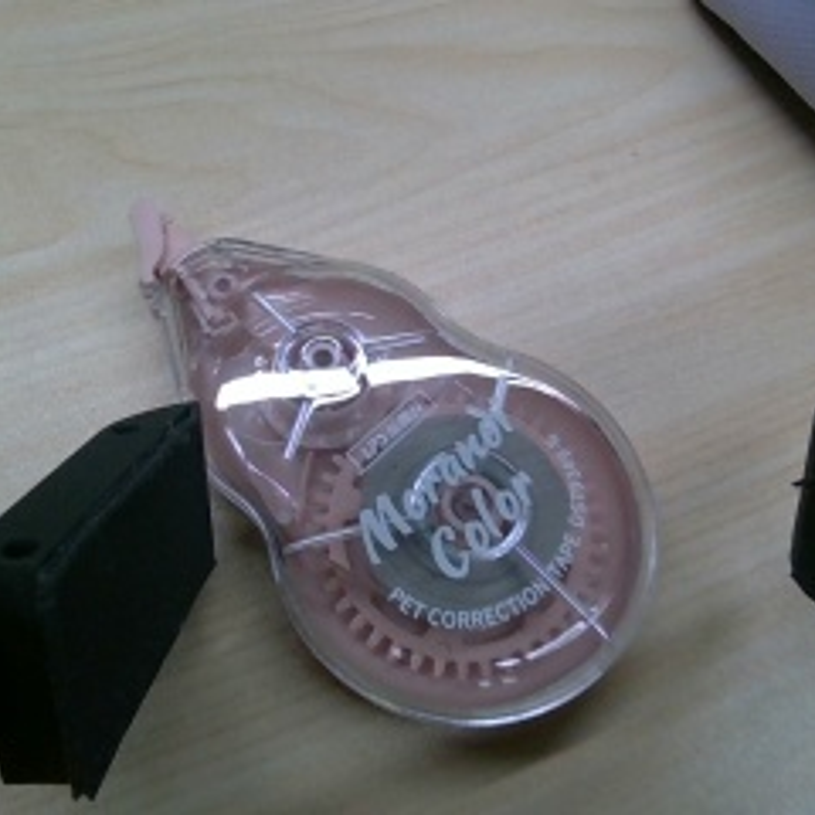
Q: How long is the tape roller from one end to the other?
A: It's about 3.0 inches long.
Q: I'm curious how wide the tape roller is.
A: Close to 1.9 inches.
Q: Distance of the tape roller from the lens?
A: Roughly 3.9 inches from the viewpoint.
